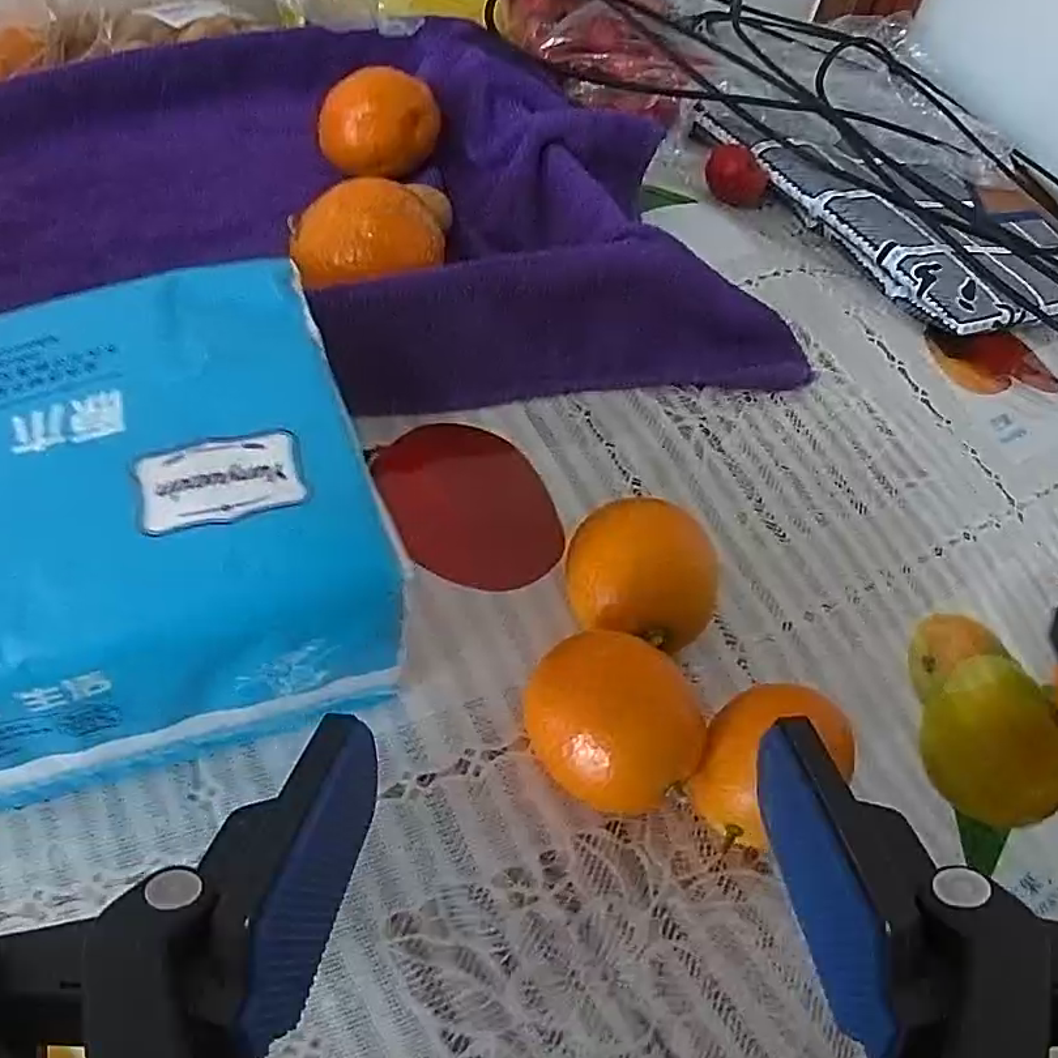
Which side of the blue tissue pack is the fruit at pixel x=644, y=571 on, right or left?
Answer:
Right
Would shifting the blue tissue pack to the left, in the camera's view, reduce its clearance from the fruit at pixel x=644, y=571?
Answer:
No
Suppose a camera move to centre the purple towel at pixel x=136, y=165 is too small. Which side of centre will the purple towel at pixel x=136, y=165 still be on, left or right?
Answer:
Left
